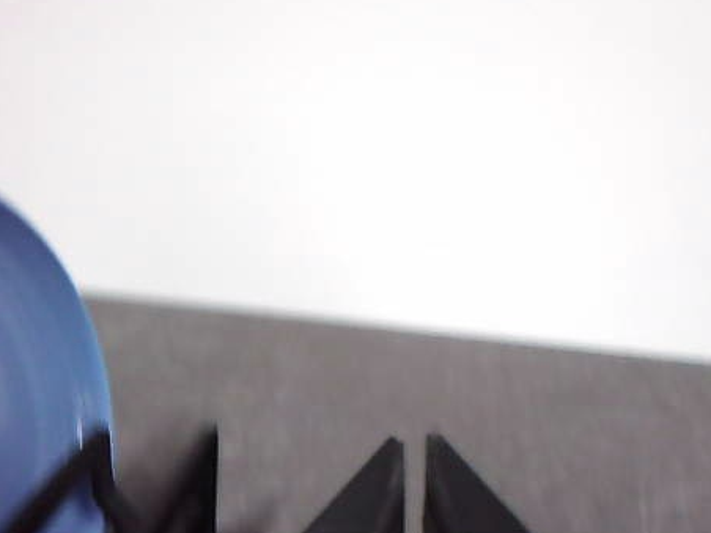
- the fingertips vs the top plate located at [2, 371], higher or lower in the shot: lower
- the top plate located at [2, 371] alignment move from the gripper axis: left: 200 mm, then down: 91 mm
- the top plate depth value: 348 mm
